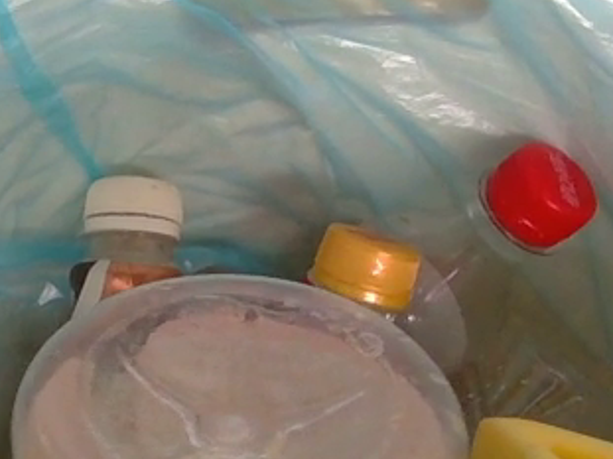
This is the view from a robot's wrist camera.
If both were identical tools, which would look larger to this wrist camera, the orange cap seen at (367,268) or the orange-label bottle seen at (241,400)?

the orange-label bottle

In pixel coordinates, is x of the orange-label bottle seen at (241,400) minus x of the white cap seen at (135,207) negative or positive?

positive

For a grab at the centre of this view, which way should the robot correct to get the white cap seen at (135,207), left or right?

left

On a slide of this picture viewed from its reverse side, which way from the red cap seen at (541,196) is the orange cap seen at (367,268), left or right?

right

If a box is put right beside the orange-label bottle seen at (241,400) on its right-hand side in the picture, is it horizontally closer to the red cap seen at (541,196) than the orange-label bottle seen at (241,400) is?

yes

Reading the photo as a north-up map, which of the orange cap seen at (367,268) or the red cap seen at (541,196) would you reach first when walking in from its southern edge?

the orange cap

